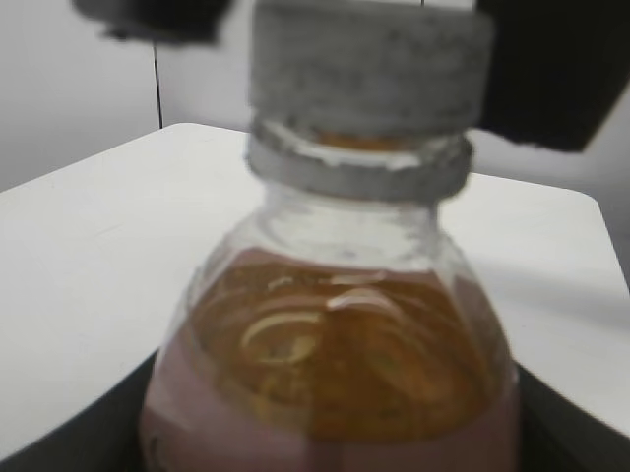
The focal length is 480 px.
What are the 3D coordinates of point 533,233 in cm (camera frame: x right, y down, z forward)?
(19.5, 1.2, 43.5)

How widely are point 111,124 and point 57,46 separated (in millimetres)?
116

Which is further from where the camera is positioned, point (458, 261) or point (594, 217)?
point (594, 217)

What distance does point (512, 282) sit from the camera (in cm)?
36.3

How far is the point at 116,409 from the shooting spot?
0.081m

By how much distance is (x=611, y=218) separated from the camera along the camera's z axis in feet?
1.744

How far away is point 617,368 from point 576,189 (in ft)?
0.950

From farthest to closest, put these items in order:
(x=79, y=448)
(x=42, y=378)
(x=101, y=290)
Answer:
(x=101, y=290), (x=42, y=378), (x=79, y=448)

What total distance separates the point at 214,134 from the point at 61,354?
404 millimetres

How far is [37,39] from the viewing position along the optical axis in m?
0.507

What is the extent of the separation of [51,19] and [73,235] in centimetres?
26.9

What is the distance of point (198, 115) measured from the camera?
667 millimetres

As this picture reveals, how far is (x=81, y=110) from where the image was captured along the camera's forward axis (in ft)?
1.893

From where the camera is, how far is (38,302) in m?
0.315

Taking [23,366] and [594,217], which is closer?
[23,366]

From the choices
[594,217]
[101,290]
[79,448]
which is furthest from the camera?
[594,217]

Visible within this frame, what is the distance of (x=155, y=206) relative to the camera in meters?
0.443

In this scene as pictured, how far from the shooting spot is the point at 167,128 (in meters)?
0.644

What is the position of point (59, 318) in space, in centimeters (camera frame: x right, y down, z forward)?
(-15.8, 6.1, 30.3)

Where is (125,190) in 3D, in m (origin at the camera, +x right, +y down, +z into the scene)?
(-0.182, -0.029, 0.468)

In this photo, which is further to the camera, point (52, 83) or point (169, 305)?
point (52, 83)

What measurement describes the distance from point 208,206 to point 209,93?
0.834 feet

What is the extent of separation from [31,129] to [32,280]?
0.876 ft
